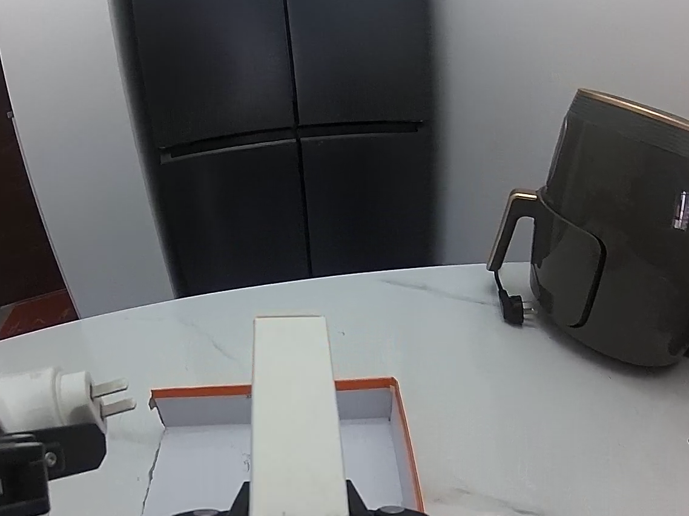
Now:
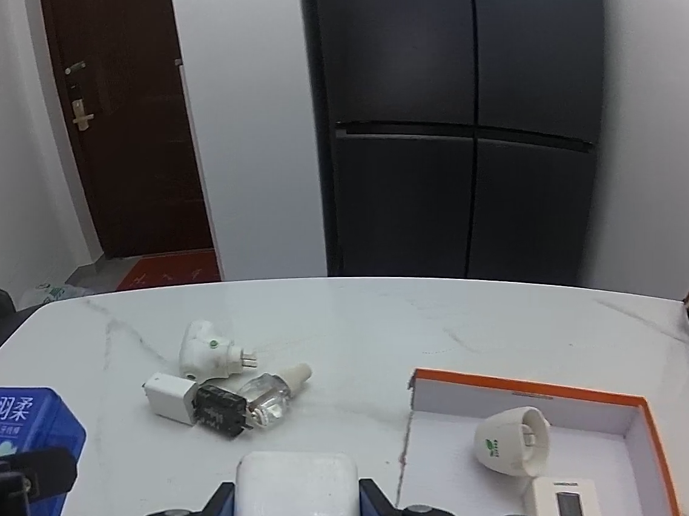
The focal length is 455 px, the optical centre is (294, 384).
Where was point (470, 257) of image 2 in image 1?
[311, 257]
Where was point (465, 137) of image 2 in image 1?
[288, 139]
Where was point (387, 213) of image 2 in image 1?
[221, 228]
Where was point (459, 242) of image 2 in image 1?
[298, 243]
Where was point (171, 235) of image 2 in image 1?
[39, 278]
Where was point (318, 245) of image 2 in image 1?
[160, 270]
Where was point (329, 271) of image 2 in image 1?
[175, 294]
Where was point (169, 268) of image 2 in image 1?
[41, 312]
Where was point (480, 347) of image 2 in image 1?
[245, 353]
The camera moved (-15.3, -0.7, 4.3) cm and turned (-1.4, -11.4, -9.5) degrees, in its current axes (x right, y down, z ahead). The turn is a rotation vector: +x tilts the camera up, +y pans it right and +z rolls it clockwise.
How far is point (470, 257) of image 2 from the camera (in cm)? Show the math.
In image 1: (311, 257)
Lens distortion: too large to triangulate
Estimated depth ≈ 131.9 cm
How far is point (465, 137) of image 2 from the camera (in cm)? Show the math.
In image 1: (288, 139)
Lens distortion: too large to triangulate
Estimated depth ≈ 107.0 cm
